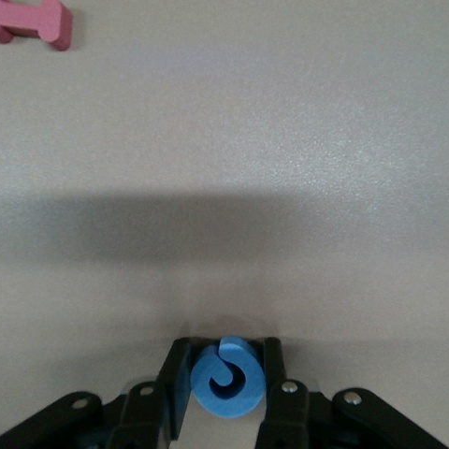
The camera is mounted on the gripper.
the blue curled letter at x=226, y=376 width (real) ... 30mm.
